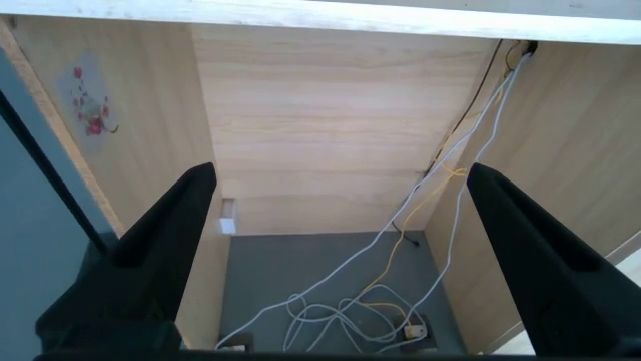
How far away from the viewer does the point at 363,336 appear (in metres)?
0.97

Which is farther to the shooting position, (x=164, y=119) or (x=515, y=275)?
(x=164, y=119)

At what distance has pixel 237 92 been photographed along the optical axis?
0.73 m

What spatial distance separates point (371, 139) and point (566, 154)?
0.43 metres

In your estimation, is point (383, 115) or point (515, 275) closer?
point (515, 275)

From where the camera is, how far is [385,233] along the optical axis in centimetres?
117.4

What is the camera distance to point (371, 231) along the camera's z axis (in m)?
1.19

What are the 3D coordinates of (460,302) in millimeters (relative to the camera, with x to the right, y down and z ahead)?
(427, 336, 1002)

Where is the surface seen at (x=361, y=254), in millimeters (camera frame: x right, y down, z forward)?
(141, 213, 1121)

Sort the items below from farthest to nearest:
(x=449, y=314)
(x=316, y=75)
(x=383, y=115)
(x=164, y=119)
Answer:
(x=449, y=314)
(x=383, y=115)
(x=316, y=75)
(x=164, y=119)

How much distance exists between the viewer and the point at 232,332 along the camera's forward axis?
94.6 cm

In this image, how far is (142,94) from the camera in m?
0.44

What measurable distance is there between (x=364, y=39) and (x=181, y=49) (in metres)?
0.36

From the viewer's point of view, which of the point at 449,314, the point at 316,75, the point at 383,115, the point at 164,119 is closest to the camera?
the point at 164,119

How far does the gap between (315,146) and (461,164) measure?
433 millimetres

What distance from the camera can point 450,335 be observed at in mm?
1001

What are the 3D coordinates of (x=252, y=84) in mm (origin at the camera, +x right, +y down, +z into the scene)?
(-147, -235, 726)

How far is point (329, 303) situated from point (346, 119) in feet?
1.83

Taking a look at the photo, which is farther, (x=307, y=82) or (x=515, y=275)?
(x=307, y=82)

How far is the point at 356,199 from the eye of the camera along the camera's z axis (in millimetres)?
1057

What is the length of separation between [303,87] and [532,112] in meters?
0.50

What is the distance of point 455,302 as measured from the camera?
1.03m

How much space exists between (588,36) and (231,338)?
3.234 feet
